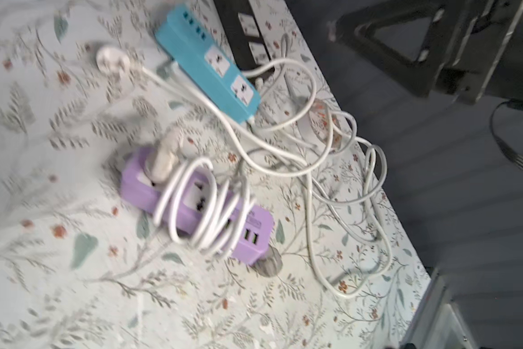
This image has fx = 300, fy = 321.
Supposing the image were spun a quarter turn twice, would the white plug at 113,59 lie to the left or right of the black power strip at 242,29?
right
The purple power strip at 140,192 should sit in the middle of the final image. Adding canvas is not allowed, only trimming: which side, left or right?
right
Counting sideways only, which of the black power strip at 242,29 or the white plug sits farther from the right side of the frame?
the white plug
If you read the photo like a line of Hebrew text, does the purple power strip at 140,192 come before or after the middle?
after
